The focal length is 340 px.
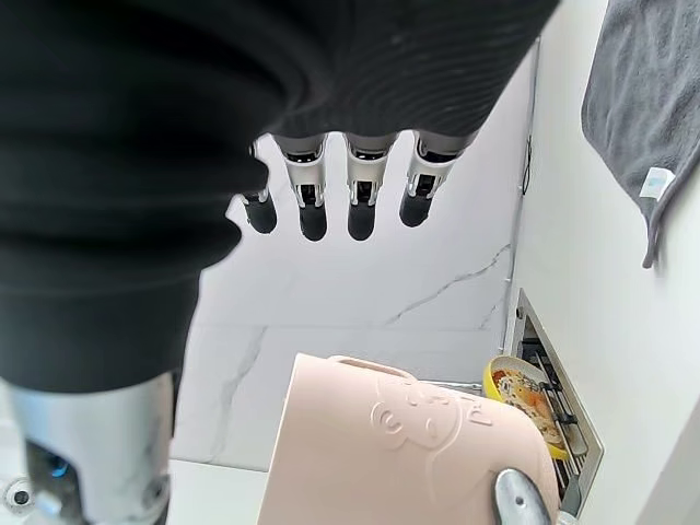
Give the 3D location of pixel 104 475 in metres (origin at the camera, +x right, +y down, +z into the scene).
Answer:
(-0.044, 0.037, 0.066)

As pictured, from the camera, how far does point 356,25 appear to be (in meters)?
0.050

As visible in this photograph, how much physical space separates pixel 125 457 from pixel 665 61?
425mm

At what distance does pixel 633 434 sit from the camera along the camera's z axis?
1.080ft

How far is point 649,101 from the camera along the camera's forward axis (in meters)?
0.298

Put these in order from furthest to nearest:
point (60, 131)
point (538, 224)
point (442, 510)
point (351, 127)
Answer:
point (538, 224) > point (442, 510) > point (351, 127) > point (60, 131)

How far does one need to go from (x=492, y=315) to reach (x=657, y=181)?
660 mm

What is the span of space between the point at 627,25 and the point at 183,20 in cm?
47.3

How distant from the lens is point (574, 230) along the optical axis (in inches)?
17.88

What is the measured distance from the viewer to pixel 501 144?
71.2 centimetres

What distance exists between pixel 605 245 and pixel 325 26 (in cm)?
43.9

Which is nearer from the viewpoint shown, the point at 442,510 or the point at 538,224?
the point at 442,510

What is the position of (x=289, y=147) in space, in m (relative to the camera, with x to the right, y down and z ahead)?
(-0.016, -0.047, 0.121)

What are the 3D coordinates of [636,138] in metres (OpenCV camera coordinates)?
(0.274, -0.131, 0.316)

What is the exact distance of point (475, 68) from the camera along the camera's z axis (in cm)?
6.1

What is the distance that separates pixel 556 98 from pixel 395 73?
634mm

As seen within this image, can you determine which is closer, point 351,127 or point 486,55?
point 486,55

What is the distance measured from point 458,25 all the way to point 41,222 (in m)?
0.063

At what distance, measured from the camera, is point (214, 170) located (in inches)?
1.96

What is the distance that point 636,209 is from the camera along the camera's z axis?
1.049ft

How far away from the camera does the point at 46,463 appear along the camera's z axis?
0.061 m

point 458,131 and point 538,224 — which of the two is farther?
point 538,224

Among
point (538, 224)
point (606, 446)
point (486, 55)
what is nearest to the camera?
point (486, 55)
